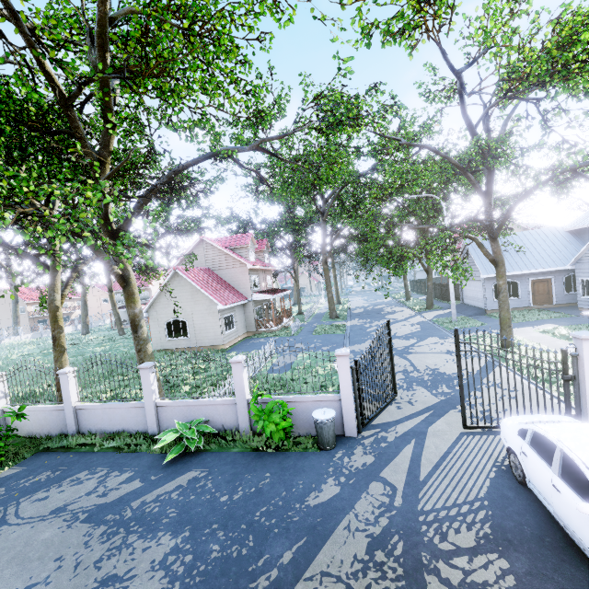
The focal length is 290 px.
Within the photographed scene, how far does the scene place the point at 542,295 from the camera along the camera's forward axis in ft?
76.9

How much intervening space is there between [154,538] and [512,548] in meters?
6.51

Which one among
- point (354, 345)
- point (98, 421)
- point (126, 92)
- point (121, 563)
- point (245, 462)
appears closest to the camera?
point (121, 563)

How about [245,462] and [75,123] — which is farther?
[75,123]

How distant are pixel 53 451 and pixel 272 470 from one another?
803cm

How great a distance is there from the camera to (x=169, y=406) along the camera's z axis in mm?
9930

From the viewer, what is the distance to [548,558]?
463 cm

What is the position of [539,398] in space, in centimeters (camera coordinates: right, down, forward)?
(813, 343, 976)

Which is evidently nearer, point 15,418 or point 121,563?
point 121,563

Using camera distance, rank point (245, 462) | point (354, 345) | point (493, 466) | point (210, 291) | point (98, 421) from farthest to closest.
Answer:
1. point (210, 291)
2. point (354, 345)
3. point (98, 421)
4. point (245, 462)
5. point (493, 466)

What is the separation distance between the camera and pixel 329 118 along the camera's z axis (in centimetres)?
1100

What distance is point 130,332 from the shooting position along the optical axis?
40500 mm

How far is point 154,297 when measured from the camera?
22.7 meters

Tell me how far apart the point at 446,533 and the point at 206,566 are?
14.1 feet

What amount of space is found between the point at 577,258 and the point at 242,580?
26.8m

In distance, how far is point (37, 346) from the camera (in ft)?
111

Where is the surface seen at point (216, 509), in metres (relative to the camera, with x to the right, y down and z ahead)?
(-1.71, 4.73, 6.48)

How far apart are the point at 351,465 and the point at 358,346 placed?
481 inches

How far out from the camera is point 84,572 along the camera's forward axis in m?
5.32

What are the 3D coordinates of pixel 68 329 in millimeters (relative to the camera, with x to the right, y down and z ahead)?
(-41596, 6523, 54219)

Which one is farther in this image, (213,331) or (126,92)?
(213,331)

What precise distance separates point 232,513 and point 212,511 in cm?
50

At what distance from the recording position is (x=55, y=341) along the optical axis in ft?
42.3
